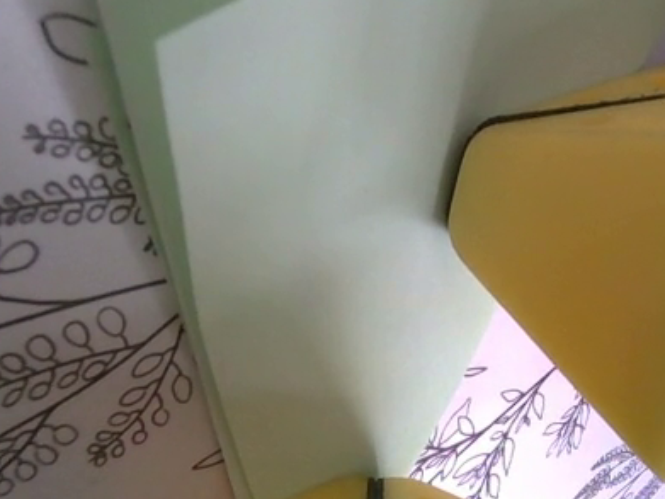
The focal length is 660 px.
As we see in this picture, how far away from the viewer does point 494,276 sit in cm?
7.5

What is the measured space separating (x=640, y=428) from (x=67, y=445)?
55 mm

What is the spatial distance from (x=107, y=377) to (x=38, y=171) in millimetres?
21

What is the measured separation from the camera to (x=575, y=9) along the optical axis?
0.080m

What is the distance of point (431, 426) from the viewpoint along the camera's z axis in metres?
0.097

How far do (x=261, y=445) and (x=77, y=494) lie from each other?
0.021 metres

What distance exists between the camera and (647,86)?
0.264ft

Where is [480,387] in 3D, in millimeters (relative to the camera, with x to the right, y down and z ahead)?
(23, 21, 101)

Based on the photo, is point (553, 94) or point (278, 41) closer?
point (278, 41)

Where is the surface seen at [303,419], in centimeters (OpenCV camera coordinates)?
(-0.3, 2.1, 8.0)

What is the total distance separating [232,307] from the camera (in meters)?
0.068

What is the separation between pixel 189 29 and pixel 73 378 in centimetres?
3.3

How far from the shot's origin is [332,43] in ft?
0.210

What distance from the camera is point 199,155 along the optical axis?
0.061 meters

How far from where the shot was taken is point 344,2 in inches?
2.48

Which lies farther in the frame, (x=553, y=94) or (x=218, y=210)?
(x=553, y=94)

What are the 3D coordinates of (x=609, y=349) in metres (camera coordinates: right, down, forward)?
(0.027, 0.010, 0.062)

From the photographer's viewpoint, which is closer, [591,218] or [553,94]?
[591,218]

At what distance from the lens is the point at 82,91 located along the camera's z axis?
0.053 meters

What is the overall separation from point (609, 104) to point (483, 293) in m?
0.031

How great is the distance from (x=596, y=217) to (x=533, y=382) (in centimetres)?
5.4
